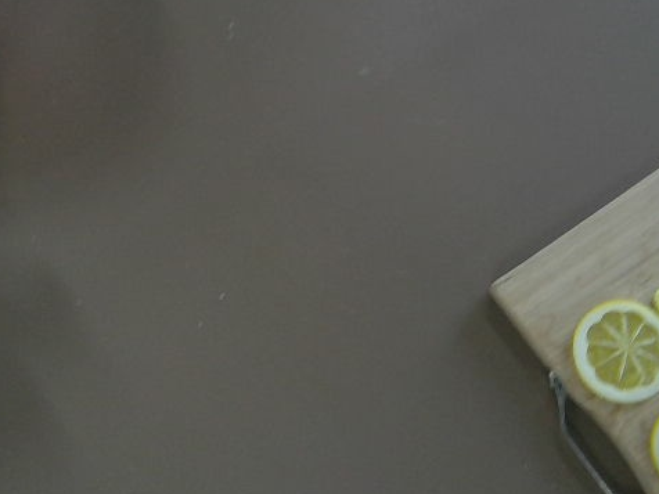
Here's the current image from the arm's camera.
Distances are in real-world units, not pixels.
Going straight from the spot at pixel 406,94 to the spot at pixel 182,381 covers 22.8 centimeters.
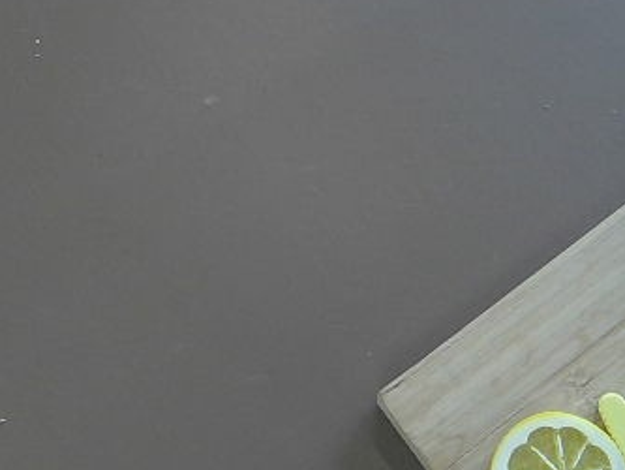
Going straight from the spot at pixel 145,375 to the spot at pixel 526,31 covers 25.1 centimeters.
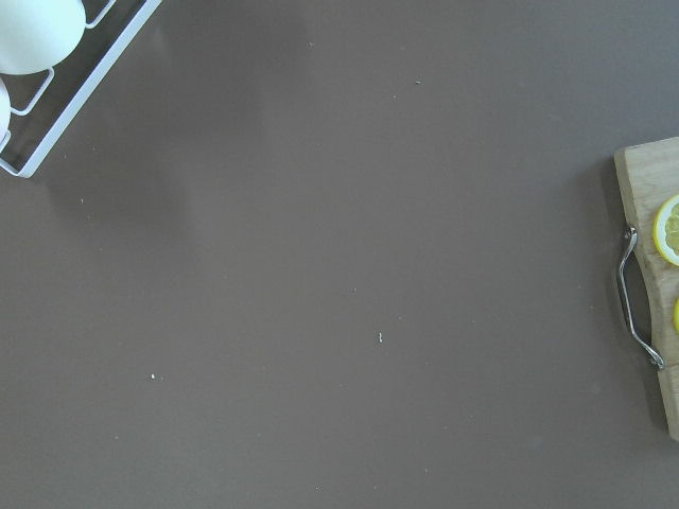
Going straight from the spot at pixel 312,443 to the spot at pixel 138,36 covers 35.5 centimeters.
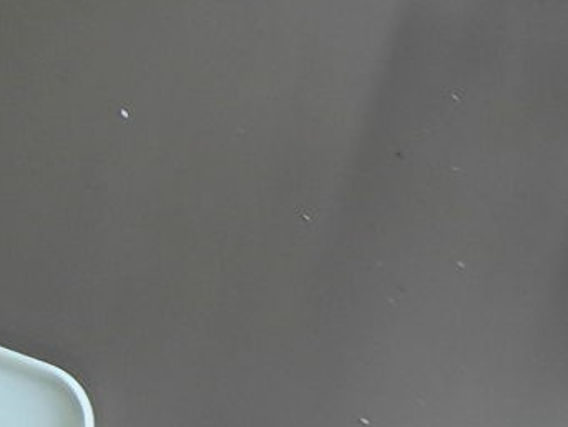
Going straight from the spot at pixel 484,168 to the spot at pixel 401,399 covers 13.0 centimeters.
